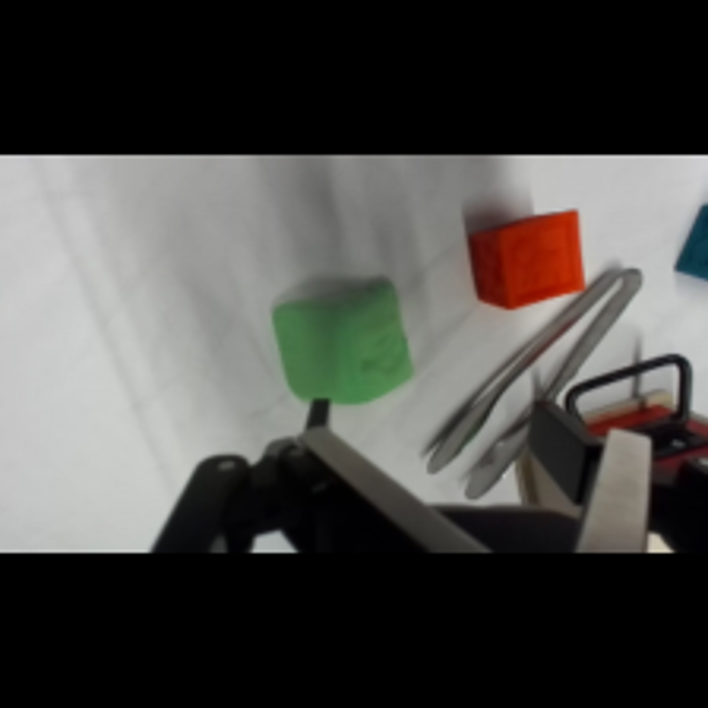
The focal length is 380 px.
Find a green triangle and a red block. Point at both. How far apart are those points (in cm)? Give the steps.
Green triangle: pixel (342, 339), depth: about 26.0 cm
Red block: pixel (526, 257), depth: about 26.0 cm
Offset across the image: about 13.6 cm
Depth offset = 26.0 - 26.0 = 0.0 cm
Total distance = sqrt(offset across the image^2 + depth offset^2) = sqrt(13.6^2 + 0.0^2) = 13.6 cm
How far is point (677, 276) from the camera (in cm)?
32.7
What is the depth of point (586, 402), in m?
0.348
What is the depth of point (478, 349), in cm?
32.4
